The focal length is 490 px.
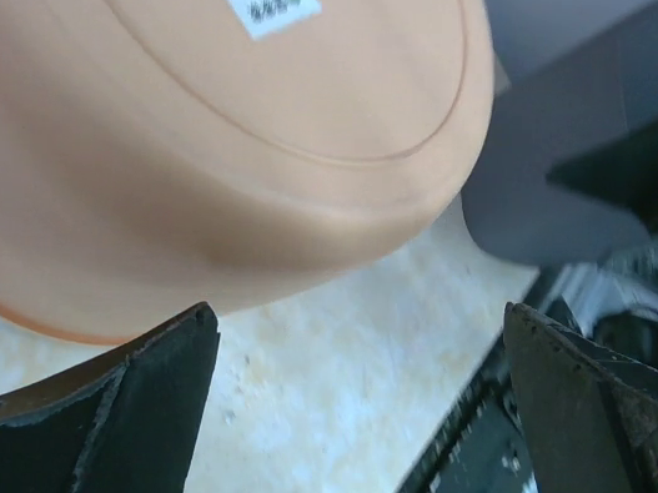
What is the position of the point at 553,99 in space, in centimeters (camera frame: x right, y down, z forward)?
(22.3, -14.6, 47.1)

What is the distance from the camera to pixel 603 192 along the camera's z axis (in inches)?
12.11

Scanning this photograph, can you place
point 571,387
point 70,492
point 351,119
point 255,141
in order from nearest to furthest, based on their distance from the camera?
1. point 70,492
2. point 571,387
3. point 255,141
4. point 351,119

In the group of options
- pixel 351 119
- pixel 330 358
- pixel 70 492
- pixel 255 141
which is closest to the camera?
pixel 70 492

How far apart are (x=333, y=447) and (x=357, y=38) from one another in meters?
0.344

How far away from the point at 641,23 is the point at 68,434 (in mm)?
513

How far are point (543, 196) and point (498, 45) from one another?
33.7 cm

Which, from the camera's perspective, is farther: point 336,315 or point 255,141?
point 336,315

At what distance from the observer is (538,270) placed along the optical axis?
637 millimetres

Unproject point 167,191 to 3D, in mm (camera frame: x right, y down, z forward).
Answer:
(-39, -13, 120)

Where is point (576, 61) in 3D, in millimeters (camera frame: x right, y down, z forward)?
(241, -180, 461)

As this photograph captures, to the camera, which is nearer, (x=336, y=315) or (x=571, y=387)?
(x=571, y=387)

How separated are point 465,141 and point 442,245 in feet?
1.197

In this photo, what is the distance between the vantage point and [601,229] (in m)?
0.458

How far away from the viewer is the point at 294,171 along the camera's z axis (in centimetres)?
13.1

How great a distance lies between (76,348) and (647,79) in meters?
0.488

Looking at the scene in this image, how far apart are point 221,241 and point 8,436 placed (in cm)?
7.5

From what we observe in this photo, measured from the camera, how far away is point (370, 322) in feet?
1.488

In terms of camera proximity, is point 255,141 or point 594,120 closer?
point 255,141

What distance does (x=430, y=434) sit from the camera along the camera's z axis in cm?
47.0

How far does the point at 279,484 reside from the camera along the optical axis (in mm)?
372

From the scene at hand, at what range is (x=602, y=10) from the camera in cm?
60.6

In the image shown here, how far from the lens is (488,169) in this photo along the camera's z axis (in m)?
0.535
